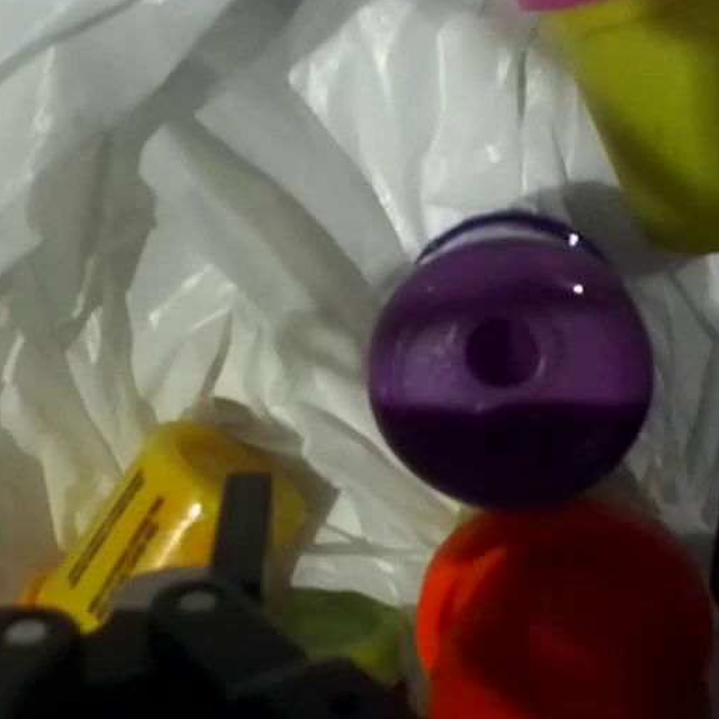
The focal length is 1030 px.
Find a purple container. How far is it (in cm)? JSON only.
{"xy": [507, 353], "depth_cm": 16.5}
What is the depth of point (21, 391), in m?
0.203
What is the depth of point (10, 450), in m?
0.208
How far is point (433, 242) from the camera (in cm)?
20.8
